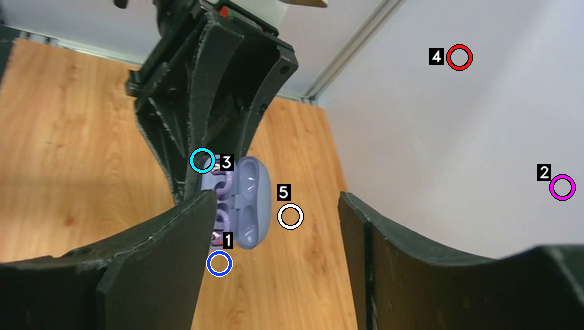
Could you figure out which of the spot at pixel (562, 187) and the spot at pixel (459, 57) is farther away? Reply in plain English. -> The spot at pixel (459, 57) sits farther back.
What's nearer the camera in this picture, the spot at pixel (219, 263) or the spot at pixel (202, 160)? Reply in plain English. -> The spot at pixel (202, 160), it seems.
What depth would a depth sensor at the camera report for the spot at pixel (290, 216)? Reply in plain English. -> About 0.647 m.
